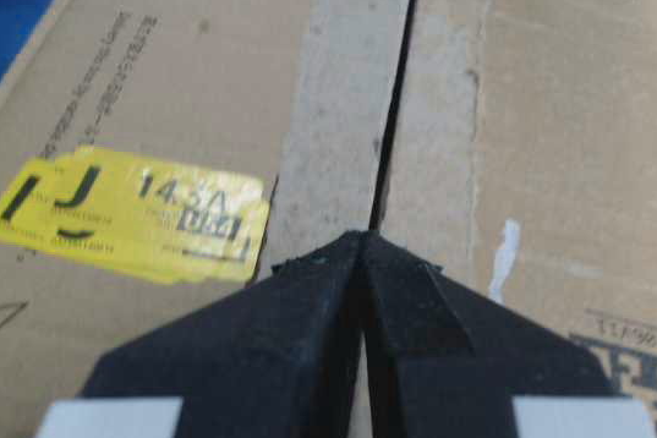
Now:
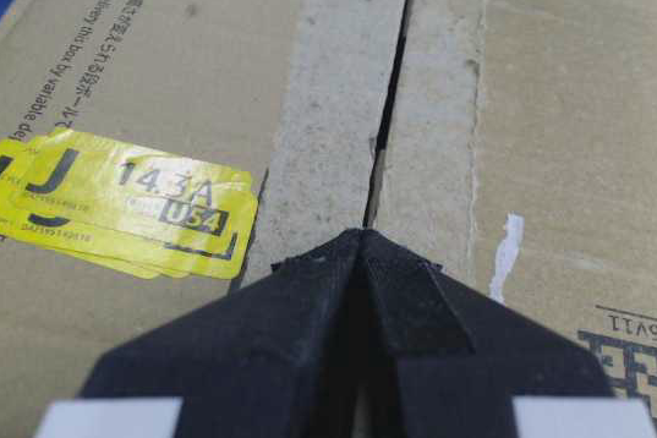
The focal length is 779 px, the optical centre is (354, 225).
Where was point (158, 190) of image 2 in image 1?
[175, 200]
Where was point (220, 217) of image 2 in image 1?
[234, 223]
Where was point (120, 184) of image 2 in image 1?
[140, 196]
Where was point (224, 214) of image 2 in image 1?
[237, 220]
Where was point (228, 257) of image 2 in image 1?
[241, 261]
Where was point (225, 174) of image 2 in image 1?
[238, 182]
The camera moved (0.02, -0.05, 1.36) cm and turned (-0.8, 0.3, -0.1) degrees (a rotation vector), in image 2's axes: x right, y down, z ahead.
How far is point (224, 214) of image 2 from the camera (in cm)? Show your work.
Match in image 1: (237, 220)
Lens distortion: small
Without the rotation = (237, 220) rotated by (0.8, -0.3, 0.1) degrees = (233, 209)
Parallax in x = 233 − 224 = 9 px, too small to triangulate
Depth by eye ≈ 16.5 cm
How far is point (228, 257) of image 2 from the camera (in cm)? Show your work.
Match in image 1: (241, 261)
Lens distortion: small
Without the rotation = (241, 261) rotated by (0.8, -0.3, 0.1) degrees = (237, 250)
Parallax in x = 237 − 228 = 9 px, too small to triangulate
Depth by eye ≈ 16.1 cm
